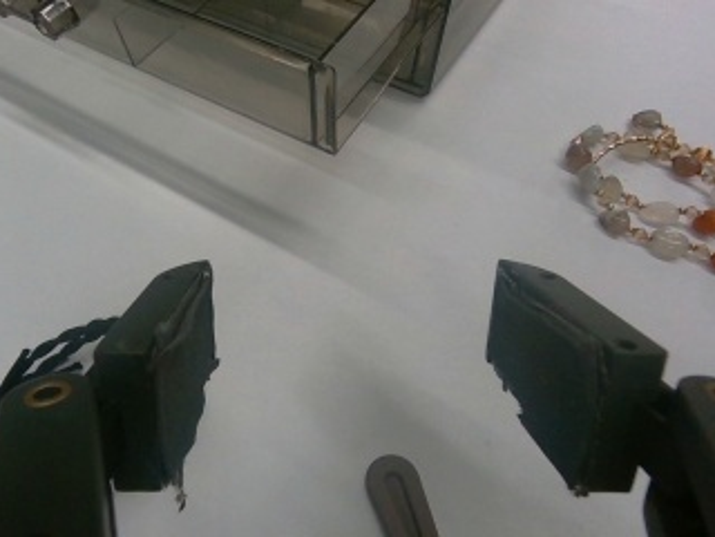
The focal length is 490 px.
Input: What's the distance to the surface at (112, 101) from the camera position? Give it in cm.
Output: About 19.2 centimeters from the camera.
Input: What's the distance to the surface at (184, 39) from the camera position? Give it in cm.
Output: About 13.3 centimeters from the camera.
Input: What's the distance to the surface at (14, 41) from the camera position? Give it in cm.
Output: About 21.0 centimeters from the camera.
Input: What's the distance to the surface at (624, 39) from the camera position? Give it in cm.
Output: About 23.8 centimeters from the camera.
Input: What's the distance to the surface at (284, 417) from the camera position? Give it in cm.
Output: About 13.1 centimeters from the camera.
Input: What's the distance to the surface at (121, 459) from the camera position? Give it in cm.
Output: About 6.8 centimeters from the camera.
